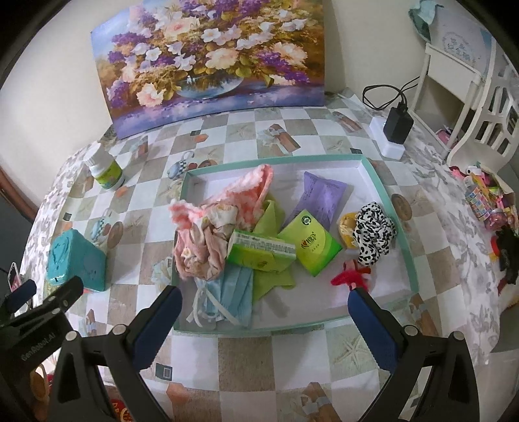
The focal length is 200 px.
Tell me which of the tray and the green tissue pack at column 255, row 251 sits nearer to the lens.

The green tissue pack.

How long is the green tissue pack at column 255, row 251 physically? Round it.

7 cm.

